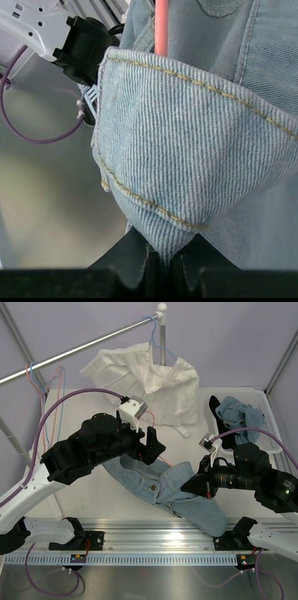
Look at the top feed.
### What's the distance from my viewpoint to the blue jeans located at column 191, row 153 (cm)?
About 8.9 cm from the camera.

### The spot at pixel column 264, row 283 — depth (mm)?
Maybe 32 mm.

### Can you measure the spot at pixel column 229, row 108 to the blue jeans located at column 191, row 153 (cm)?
That's roughly 1.6 cm.

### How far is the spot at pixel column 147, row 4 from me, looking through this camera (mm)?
About 199 mm.

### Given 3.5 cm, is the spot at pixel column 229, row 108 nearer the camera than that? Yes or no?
No.

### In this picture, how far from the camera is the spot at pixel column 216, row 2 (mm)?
Close to 212 mm.

